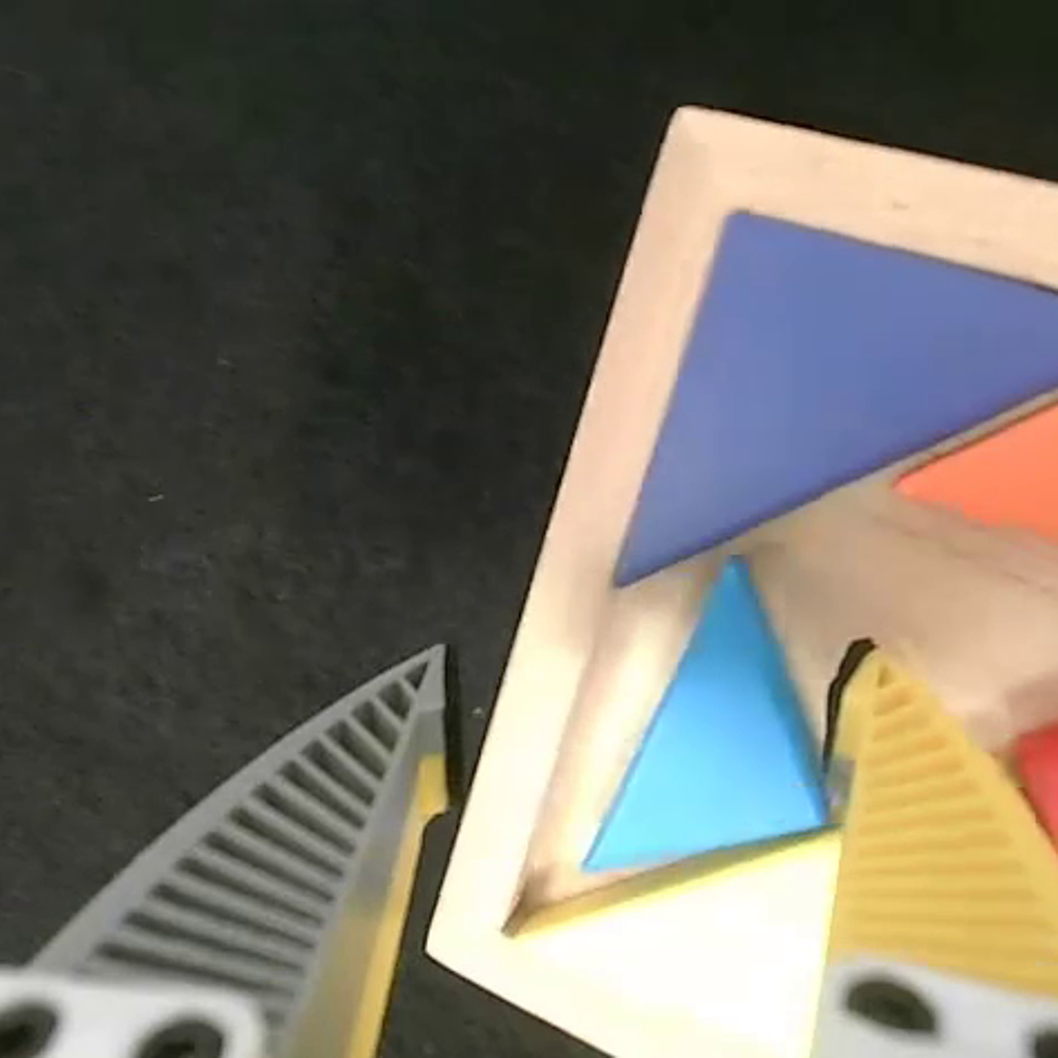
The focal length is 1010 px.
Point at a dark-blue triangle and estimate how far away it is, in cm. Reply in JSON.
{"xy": [826, 370], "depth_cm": 11.7}
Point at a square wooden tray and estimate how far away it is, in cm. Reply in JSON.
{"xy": [607, 470], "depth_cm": 13.0}
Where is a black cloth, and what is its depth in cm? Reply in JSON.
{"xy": [90, 336], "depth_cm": 16.0}
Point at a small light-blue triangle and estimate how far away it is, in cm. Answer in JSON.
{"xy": [714, 741], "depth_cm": 12.7}
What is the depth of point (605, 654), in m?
0.134
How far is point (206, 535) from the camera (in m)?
0.157
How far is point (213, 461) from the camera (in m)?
0.155
